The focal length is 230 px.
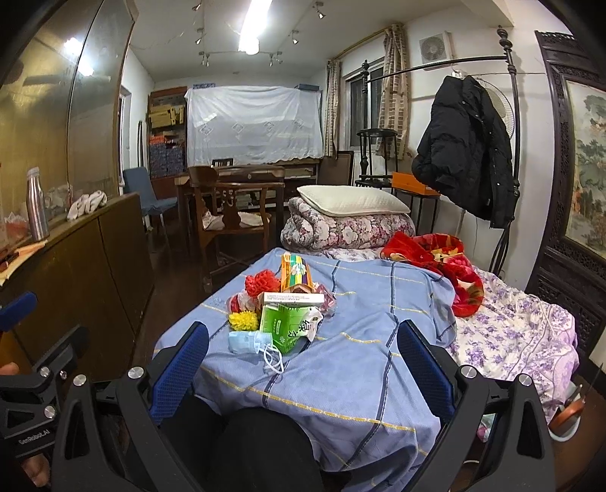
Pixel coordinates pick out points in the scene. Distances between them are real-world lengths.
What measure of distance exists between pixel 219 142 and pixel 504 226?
128.69 inches

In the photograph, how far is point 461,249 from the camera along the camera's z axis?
95.9 cm

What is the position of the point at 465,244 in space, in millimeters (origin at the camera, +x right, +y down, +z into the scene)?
(1120, -94, 1355)

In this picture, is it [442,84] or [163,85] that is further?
[163,85]

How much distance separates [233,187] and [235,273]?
706 mm

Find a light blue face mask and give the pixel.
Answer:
(248, 341)

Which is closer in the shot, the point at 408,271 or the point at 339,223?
the point at 408,271

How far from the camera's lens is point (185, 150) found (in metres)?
2.762

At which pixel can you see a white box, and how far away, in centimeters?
(294, 299), 37.2 centimeters

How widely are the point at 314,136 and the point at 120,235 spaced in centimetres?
315.7

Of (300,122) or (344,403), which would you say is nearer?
(344,403)

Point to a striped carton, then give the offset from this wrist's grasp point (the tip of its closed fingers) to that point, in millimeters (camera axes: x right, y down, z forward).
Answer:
(295, 270), offset (-20, -13, 323)

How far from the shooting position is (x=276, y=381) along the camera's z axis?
0.308m

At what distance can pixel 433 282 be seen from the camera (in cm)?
61.8

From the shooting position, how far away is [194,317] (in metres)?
0.432

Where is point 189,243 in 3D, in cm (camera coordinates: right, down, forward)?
(-104.0, -13.5, 191.8)

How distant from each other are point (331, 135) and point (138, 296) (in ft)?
9.648

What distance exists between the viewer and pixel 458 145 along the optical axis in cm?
73.0

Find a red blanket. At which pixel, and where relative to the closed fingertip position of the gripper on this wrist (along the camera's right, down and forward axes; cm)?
(443, 265), offset (60.5, -0.4, 76.7)

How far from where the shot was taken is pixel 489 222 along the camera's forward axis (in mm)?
1128

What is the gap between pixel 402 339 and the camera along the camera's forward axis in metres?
0.102

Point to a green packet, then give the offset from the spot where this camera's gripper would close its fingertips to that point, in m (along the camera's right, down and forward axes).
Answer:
(286, 326), offset (-0.030, 0.068, 0.219)

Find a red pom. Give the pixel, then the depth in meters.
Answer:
(258,282), 0.383 meters
